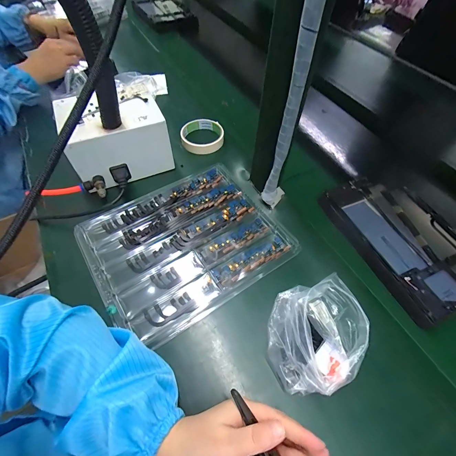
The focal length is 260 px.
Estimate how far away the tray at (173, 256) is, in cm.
39.5
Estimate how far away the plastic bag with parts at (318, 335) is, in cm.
30.8
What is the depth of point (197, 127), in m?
0.523
